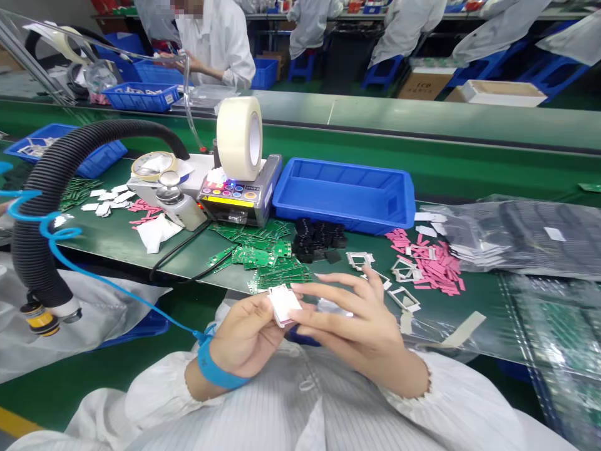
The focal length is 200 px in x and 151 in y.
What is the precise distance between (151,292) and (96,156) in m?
0.573

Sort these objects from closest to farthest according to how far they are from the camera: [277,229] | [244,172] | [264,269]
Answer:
1. [244,172]
2. [264,269]
3. [277,229]

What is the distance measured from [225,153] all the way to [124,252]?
34.5 cm

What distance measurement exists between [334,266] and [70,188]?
655mm

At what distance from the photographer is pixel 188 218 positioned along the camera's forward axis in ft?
1.098

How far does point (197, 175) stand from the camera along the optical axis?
1.125ft

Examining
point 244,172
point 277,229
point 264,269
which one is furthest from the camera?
point 277,229

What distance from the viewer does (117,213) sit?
1.206 feet

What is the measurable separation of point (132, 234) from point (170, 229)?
0.306 feet

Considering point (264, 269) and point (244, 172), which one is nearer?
point (244, 172)

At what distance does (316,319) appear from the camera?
0.179 m

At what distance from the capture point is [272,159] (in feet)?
1.157

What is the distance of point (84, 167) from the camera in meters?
0.365

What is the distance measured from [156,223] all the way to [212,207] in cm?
16.1

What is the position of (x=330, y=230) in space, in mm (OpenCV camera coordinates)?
(56, 11, 405)

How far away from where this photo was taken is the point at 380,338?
0.565 feet

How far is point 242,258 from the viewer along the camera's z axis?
1.133 feet

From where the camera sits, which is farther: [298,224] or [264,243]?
[298,224]

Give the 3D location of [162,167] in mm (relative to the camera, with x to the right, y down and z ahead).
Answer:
(-251, -144, 308)

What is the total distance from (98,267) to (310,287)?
660 millimetres

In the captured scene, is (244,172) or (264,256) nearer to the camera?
(244,172)

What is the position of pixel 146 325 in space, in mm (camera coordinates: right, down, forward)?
(-654, 580, 718)

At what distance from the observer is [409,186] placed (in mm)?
440
